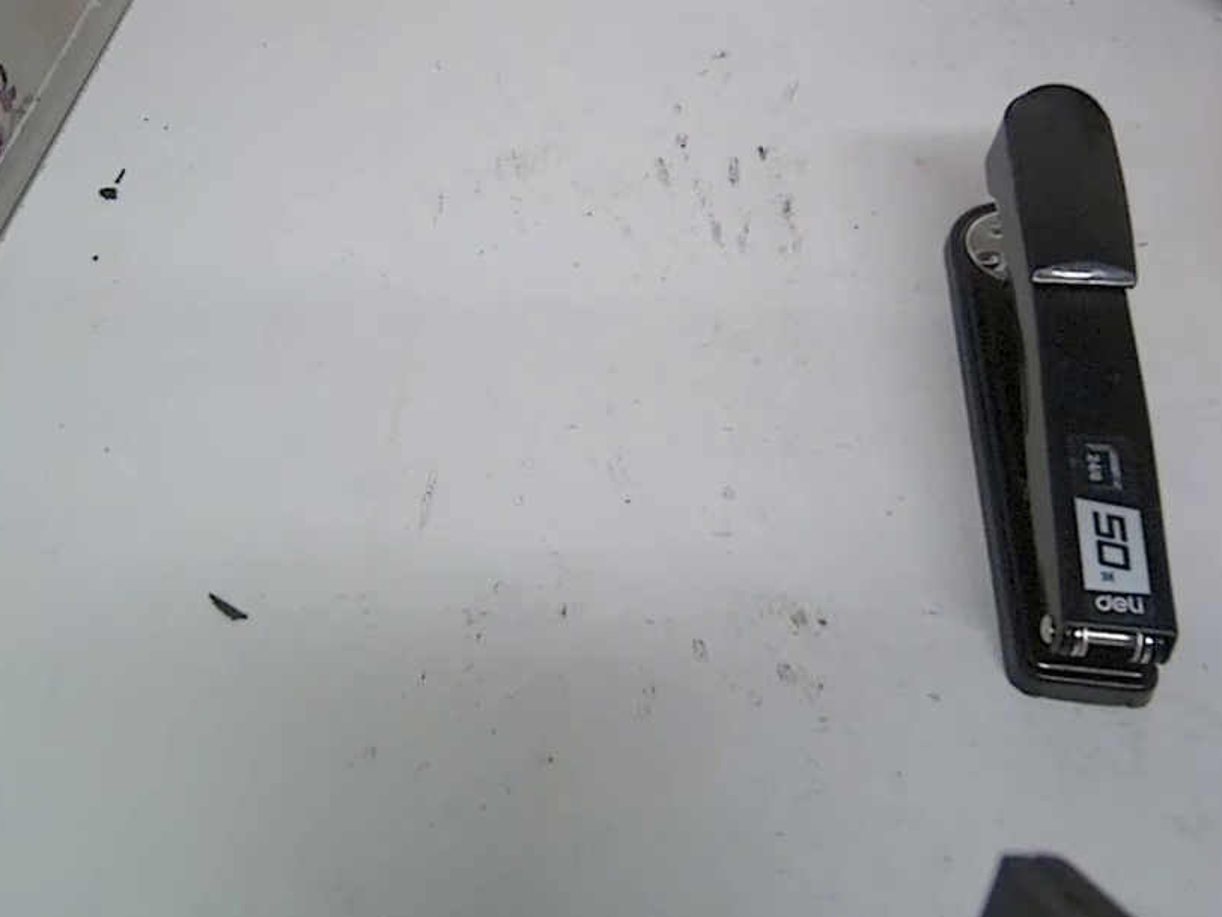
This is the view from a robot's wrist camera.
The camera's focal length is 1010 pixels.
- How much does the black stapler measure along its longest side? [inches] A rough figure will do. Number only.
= 6
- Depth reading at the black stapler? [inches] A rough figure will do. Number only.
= 10
